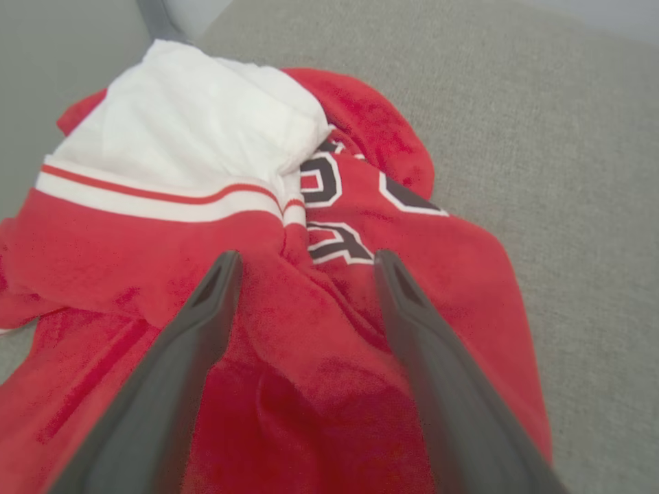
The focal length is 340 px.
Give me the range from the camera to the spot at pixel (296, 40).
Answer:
255 millimetres
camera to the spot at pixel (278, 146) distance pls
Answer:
152 millimetres
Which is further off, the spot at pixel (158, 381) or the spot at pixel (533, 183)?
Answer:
the spot at pixel (533, 183)
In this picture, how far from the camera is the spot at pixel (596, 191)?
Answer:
191 millimetres
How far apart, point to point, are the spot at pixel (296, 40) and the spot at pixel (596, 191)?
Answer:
231 millimetres
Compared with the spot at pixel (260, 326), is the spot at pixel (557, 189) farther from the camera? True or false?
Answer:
true
